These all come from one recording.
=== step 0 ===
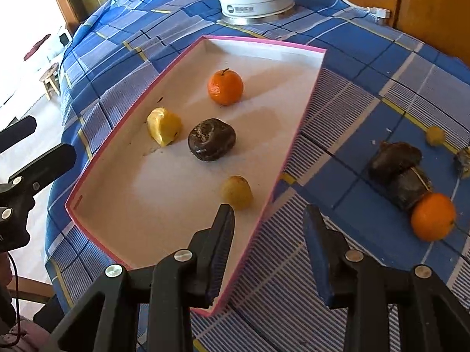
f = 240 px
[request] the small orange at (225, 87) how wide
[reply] approximately 1.6 in
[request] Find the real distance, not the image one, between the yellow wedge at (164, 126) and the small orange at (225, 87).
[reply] approximately 3.0 in
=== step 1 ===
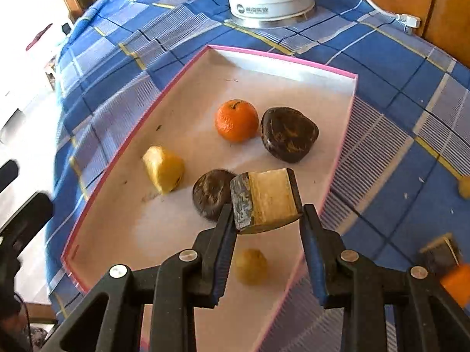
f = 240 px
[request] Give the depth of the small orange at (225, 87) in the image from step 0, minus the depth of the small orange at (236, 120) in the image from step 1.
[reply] 1.7 in
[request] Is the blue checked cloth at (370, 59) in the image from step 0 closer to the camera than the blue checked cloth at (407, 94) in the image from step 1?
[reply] no
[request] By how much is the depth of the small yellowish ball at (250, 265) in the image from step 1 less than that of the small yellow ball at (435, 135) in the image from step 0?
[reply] 2.5 in
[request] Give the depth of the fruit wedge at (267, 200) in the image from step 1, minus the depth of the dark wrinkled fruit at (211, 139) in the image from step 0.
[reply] -4.2 in
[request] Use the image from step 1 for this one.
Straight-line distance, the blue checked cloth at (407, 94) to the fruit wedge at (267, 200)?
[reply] approximately 9.5 in
